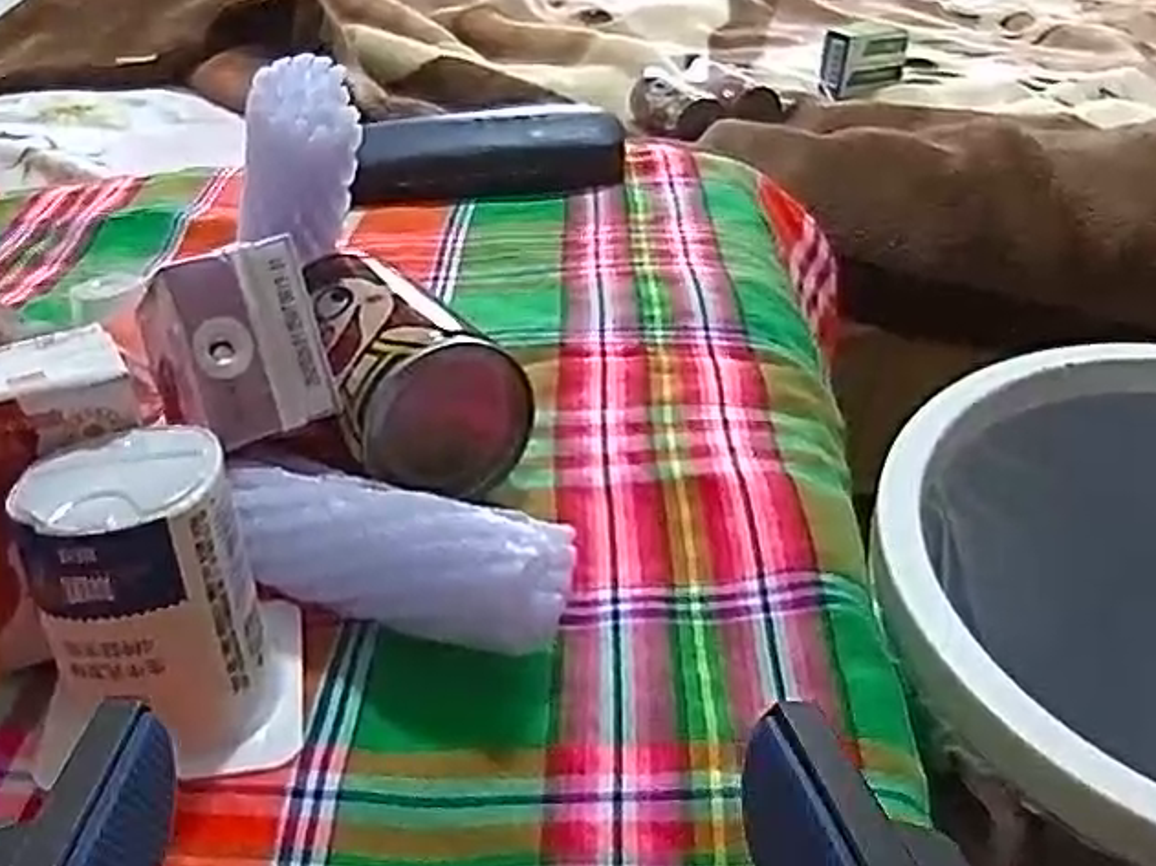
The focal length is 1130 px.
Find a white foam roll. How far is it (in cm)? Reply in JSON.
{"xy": [429, 564], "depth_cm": 24.7}
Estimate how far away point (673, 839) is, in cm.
20.4
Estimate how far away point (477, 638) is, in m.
0.243
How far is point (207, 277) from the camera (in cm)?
28.0
